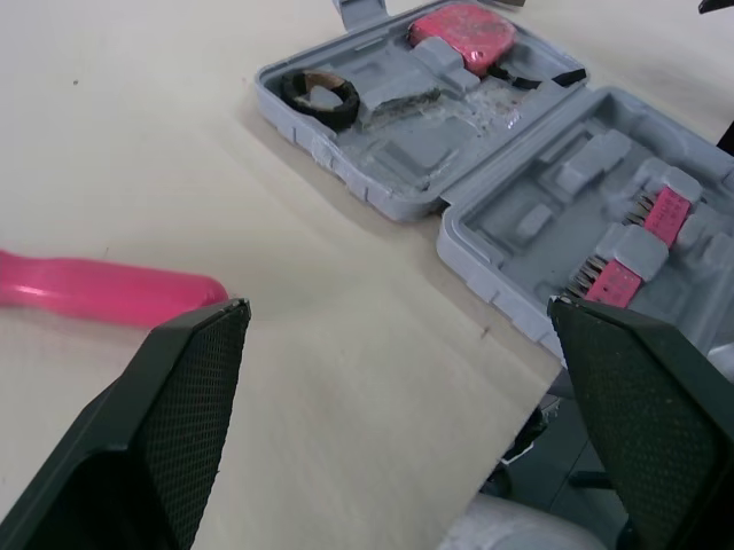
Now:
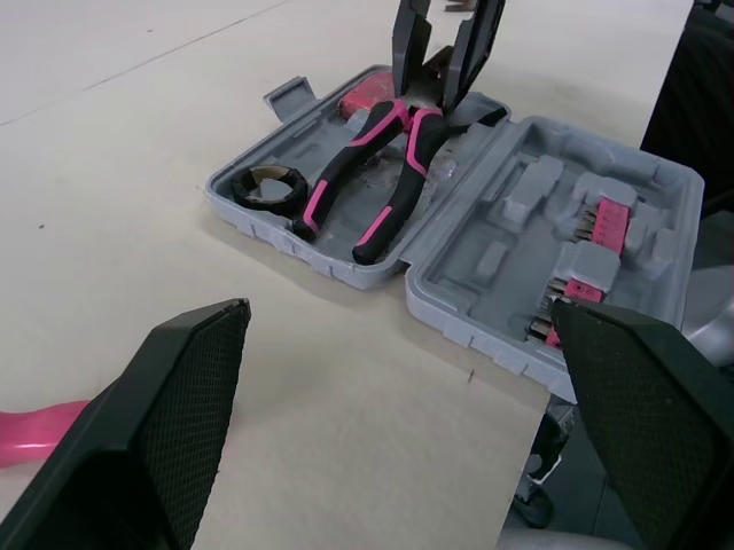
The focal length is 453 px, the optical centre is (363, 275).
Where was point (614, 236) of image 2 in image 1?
[667, 228]
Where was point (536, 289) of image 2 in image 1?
[572, 262]
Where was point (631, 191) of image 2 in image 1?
[697, 187]
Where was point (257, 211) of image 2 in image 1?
[303, 114]
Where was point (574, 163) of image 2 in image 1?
[642, 146]
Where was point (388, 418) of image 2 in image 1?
[392, 353]
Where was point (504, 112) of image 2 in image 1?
[582, 75]
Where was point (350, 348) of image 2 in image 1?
[368, 276]
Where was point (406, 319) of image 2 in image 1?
[431, 260]
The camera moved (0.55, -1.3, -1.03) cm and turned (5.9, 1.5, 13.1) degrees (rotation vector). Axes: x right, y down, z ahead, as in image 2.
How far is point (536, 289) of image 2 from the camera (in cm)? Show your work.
Same point in image 1: (572, 262)
Lens distortion: small
Corrected for the turn = (572, 262) rotated by (-5.9, -1.5, -13.1) degrees = (554, 263)
Shift in y = 263 - 289 = -26 px
Pixels from centre = 263 - 275 = -12 px
Depth = (focal length · move down - pixels from centre · move ahead) / shift = (453 · (-1.3) - (-12) · (-1.03)) / (-26) = (-588.9 - 12.36) / (-26) = -601.26 / (-26) = 23.1 cm
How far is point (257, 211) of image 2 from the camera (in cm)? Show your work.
Same point in image 1: (303, 114)
Lens distortion: small
Corrected for the turn = (303, 114) rotated by (-5.9, -1.5, -13.1) degrees = (264, 182)
Shift in y = 182 - 211 = -29 px
Pixels from centre = 182 - 275 = -93 px
Depth = (focal length · move down - pixels from centre · move ahead) / shift = (453 · (-1.3) - (-93) · (-1.03)) / (-29) = (-588.9 - 95.79) / (-29) = -684.69 / (-29) = 23.6 cm
